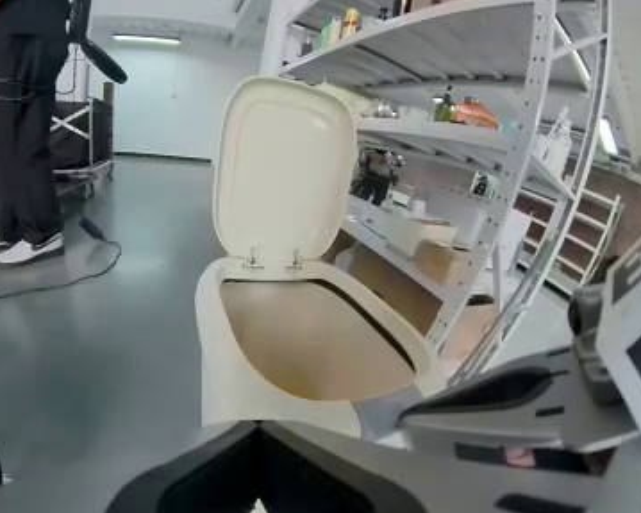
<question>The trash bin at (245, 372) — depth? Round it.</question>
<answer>Maybe 6 in.</answer>
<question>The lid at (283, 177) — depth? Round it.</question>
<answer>Maybe 14 in.</answer>
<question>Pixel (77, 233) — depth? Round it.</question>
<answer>Maybe 42 in.</answer>
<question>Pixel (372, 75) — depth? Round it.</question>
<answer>Maybe 62 in.</answer>
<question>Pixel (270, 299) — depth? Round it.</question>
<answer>Maybe 14 in.</answer>
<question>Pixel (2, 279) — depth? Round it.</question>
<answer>Maybe 23 in.</answer>
